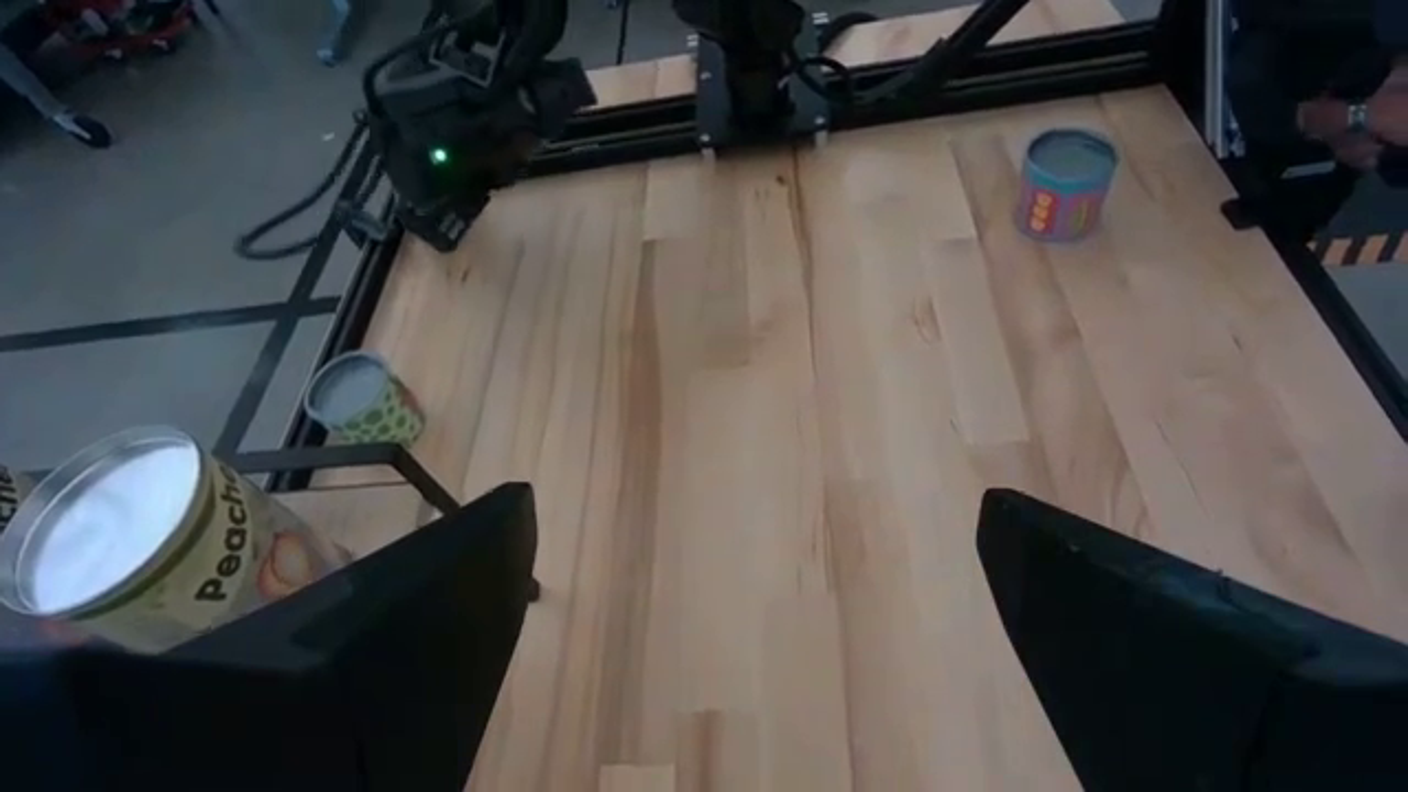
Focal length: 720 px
width of the teal orange-print can seen at (1072, 157) less than 1in?
(A) Yes (B) No
Answer: (B) No
left or right: which way does the teal orange-print can seen at (1072, 157) go to reach the silver-topped can seen at (155, 546)?
(A) left (B) right
Answer: (A) left
Should the silver-topped can seen at (155, 546) go down or up in the frame in order to reach the teal orange-print can seen at (1072, 157)?
(A) up (B) down
Answer: (A) up
If the robot picked up the silver-topped can seen at (155, 546) and carried it to the teal orange-print can seen at (1072, 157), would that object end up farther from the camera or closer to it than where it started?
(A) closer (B) farther
Answer: (B) farther
